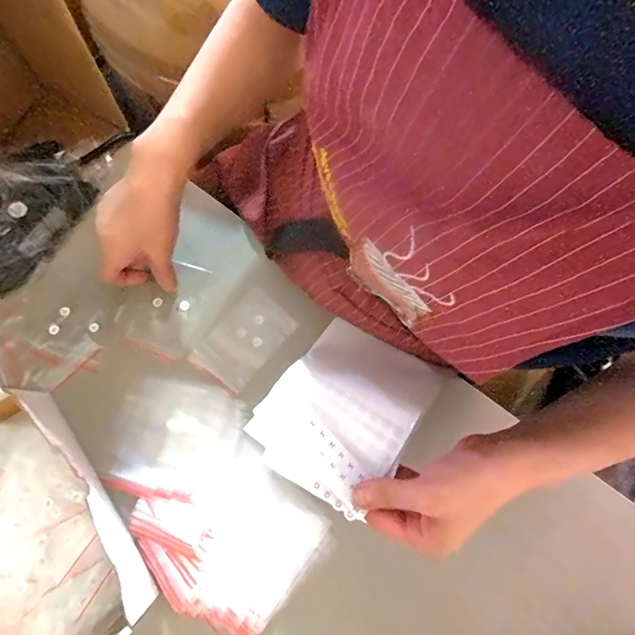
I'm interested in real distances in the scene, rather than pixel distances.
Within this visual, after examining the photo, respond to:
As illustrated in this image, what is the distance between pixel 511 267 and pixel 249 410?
0.294 m

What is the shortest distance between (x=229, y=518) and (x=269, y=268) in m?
0.264

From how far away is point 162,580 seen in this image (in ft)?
1.175

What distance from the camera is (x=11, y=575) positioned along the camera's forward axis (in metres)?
0.352

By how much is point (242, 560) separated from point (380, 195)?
34.6 cm

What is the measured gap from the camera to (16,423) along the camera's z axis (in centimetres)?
38.5

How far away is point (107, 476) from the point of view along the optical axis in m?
0.387

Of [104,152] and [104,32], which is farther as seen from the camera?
[104,32]

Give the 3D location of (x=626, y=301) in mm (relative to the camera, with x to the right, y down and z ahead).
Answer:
(145, -7, 185)

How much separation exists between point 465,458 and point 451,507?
0.040 metres

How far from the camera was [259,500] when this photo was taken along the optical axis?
0.391m

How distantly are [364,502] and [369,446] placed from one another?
0.047 meters

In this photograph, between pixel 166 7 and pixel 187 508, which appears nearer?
pixel 187 508

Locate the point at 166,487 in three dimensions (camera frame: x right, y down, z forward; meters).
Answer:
(-0.147, 0.166, 0.385)

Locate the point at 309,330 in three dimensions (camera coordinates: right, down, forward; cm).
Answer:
(-0.9, 1.5, 43.9)

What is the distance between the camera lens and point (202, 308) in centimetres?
44.5

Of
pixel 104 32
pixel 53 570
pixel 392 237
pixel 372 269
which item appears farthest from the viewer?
pixel 104 32

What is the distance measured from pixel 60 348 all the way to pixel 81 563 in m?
0.211

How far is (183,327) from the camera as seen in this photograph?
0.439 metres

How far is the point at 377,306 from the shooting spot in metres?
0.352

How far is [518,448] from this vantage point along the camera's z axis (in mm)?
295

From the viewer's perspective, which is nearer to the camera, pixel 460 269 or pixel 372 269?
pixel 460 269

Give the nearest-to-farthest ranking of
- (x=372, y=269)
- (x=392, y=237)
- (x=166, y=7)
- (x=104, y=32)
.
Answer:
1. (x=392, y=237)
2. (x=372, y=269)
3. (x=166, y=7)
4. (x=104, y=32)
